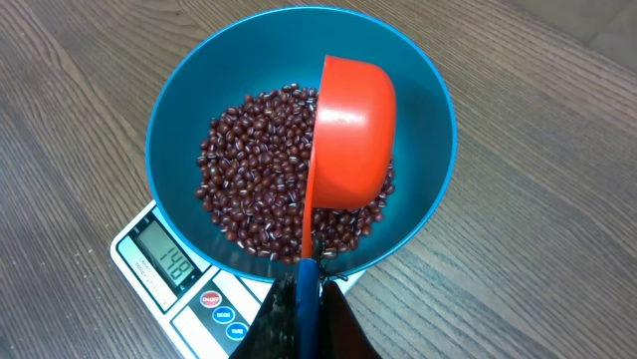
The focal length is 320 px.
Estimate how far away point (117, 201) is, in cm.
27.5
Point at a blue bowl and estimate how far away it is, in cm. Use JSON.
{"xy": [264, 54], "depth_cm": 22.4}
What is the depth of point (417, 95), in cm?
19.7
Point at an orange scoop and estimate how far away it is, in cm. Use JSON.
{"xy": [354, 124], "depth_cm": 13.7}
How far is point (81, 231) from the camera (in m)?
0.27
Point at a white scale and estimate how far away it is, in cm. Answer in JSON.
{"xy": [202, 302], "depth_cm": 22.5}
